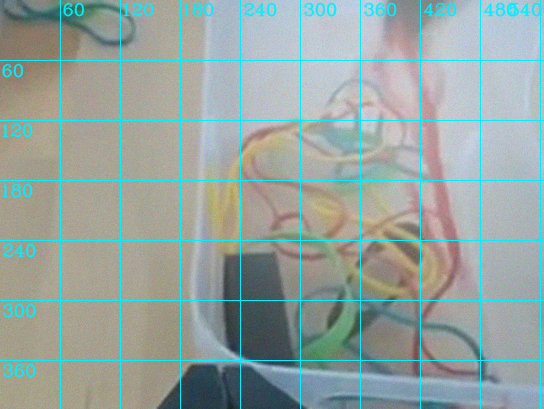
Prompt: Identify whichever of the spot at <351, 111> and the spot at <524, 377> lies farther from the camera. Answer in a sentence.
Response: The spot at <351, 111>, it's more distant.

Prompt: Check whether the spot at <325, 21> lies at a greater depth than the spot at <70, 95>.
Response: Yep.

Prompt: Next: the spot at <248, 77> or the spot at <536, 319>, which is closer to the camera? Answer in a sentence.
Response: The spot at <536, 319> is the nearer one.

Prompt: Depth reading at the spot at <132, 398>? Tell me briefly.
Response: 28.2 centimeters or so.

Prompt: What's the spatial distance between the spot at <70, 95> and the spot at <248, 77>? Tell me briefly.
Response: Best guess: 9.9 centimeters.

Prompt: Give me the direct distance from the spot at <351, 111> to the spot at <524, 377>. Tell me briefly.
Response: roughly 14.7 centimeters

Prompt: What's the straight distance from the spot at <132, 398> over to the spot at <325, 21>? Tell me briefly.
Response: Just about 27.5 centimeters.

